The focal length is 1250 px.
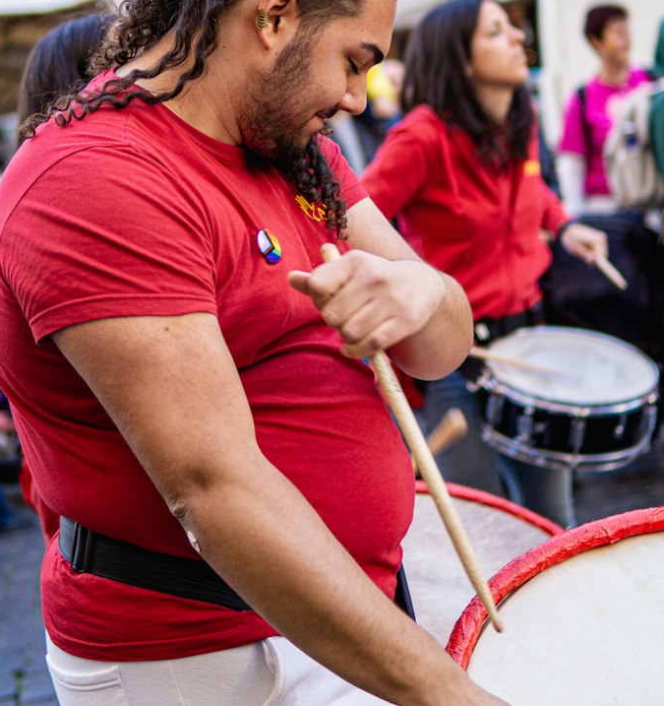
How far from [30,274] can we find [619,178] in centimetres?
423

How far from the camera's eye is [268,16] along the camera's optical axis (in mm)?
1548

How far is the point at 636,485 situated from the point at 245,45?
4.28 meters

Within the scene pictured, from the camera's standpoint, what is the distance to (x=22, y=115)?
2929mm

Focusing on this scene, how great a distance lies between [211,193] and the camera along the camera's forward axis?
154cm

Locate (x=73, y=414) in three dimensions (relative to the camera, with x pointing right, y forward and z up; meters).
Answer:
(-0.32, 1.55, -0.07)

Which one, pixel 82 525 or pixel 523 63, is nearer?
pixel 82 525

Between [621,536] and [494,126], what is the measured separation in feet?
8.02

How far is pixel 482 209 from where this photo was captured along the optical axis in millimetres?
3917

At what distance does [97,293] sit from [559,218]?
3.29 metres

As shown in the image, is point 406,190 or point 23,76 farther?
point 406,190

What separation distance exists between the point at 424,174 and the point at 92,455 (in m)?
2.51

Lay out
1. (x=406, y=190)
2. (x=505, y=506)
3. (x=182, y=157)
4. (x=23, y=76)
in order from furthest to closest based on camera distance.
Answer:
1. (x=406, y=190)
2. (x=23, y=76)
3. (x=505, y=506)
4. (x=182, y=157)

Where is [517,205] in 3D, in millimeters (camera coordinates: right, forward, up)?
(599, 4015, 476)

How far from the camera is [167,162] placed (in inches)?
59.5

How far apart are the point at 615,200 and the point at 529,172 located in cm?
158

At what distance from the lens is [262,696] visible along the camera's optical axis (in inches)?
64.2

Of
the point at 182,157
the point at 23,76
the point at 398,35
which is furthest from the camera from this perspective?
the point at 398,35

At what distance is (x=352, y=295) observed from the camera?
4.56ft

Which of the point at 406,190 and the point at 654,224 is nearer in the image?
the point at 406,190

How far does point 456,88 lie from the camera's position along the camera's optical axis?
3.97 metres

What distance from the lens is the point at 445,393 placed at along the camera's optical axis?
3888 mm

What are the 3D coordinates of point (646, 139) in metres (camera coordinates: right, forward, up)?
(1.32, 5.20, 0.90)
